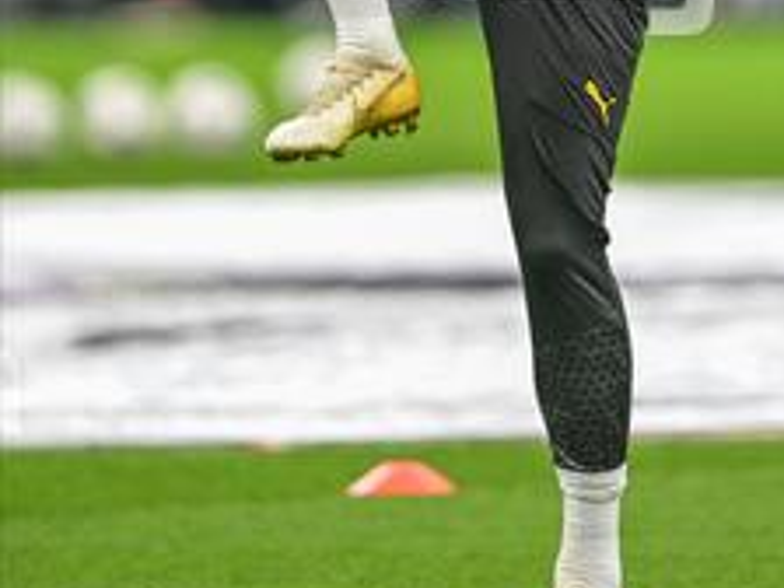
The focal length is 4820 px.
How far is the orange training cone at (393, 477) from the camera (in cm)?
1098.4
